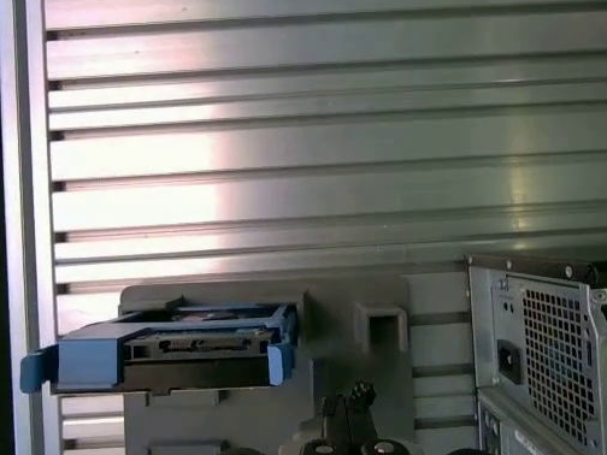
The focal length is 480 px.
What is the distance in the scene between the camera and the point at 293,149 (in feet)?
1.21

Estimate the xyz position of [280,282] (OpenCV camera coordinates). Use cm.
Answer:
(-1.7, 4.1, 36.2)

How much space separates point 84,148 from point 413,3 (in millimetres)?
280

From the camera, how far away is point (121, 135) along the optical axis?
37.3 centimetres

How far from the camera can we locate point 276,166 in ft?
1.21

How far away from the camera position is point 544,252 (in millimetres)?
362

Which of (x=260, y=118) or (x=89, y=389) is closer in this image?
(x=89, y=389)

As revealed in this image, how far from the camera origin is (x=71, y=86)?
0.38 meters

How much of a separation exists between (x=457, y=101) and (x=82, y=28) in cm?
29.9

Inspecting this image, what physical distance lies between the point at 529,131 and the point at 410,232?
0.12 meters

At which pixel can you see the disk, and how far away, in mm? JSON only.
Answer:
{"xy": [178, 348], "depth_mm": 213}

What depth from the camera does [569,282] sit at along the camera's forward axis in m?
0.23

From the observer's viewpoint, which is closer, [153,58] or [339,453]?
[339,453]

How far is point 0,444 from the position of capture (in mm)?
1164

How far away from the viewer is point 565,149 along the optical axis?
0.36 meters

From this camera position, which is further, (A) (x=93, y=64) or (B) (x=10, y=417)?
(B) (x=10, y=417)

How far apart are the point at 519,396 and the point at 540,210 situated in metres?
0.14

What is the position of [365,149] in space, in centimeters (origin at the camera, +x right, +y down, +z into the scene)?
(4.8, -6.0, 36.7)
